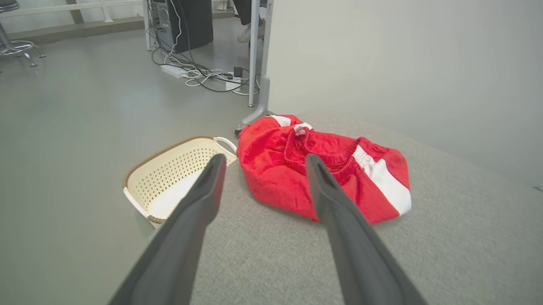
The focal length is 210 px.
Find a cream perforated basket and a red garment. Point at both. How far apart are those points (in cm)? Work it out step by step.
Cream perforated basket: pixel (159, 180), depth ≈ 62.8 cm
Red garment: pixel (366, 165), depth ≈ 27.4 cm
Difference in the image plane ≈ 47.3 cm
Depth difference = 62.8 − 27.4 = 35.4 cm
Total distance = √(difference in the image plane² + depth difference²) = √(47.3² + 35.4²) = 59.1 cm
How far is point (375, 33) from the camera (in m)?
0.604
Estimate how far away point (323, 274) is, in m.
0.209
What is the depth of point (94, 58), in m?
1.715
